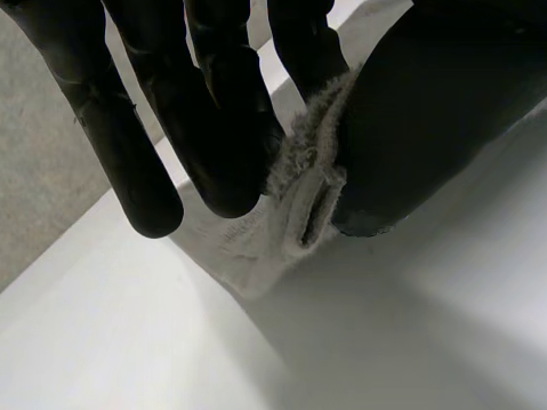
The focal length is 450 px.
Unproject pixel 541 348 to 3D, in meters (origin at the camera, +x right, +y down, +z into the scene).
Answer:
(0.091, 0.049, 0.146)

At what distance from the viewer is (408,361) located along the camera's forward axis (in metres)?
0.17

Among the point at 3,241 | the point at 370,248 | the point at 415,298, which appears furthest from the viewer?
the point at 3,241

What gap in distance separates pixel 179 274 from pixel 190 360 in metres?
0.10

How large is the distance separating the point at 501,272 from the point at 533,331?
0.100 ft

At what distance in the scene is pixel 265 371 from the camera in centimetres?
21.5

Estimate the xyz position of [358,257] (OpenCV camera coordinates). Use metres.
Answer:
(0.044, 0.027, 0.231)

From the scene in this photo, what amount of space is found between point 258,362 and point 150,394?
3.24 inches

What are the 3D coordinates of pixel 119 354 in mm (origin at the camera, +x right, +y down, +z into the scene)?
(-110, 107, 318)

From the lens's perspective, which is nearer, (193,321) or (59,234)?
(193,321)

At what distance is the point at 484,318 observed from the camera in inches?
6.59

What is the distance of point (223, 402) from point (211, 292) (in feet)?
0.31

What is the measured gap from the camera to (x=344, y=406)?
0.570 ft

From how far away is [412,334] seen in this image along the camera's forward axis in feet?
0.59

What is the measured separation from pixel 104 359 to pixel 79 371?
2.7 cm

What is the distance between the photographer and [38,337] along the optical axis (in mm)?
442

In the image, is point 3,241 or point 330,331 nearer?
point 330,331

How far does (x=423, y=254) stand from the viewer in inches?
8.16

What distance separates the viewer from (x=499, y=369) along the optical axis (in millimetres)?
150

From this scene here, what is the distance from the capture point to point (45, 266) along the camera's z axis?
1.969 ft

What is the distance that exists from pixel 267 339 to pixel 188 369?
57 mm

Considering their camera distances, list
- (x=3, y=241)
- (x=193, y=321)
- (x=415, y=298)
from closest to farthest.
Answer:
(x=415, y=298)
(x=193, y=321)
(x=3, y=241)

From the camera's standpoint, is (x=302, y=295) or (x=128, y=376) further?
(x=128, y=376)
